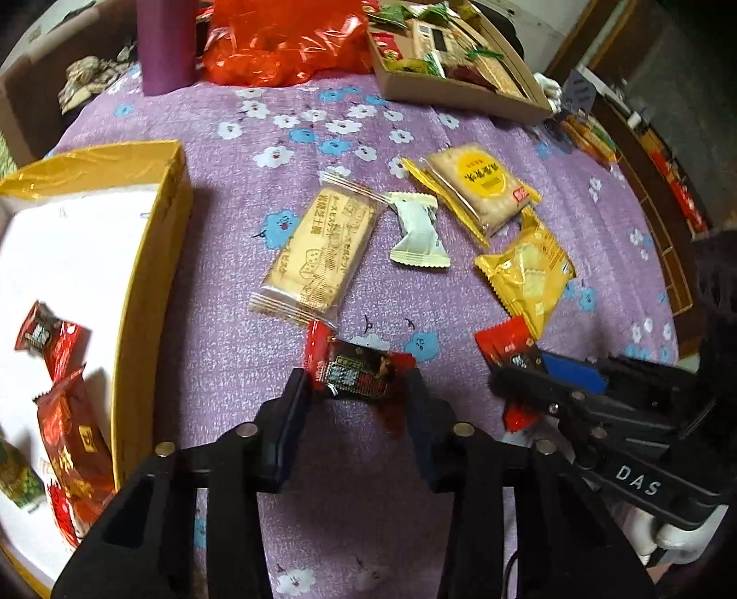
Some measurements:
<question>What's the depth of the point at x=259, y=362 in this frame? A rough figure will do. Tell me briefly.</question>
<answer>In camera coordinates, the point at x=259, y=362 has a depth of 13 cm.</answer>
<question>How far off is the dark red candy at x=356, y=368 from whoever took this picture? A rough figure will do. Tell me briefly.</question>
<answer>The camera is separated from the dark red candy at x=356, y=368 by 12 cm.</answer>
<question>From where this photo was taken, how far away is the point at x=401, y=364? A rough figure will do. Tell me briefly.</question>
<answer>The camera is separated from the point at x=401, y=364 by 12 cm.</answer>
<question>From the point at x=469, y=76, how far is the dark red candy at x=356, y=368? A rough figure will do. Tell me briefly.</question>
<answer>Straight-line distance, the point at x=469, y=76 to the dark red candy at x=356, y=368: 26 cm.</answer>
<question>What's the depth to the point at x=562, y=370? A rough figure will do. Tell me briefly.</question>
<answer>The distance between the lens and the point at x=562, y=370 is 12 cm.</answer>
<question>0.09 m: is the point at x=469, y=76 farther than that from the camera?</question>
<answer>yep</answer>
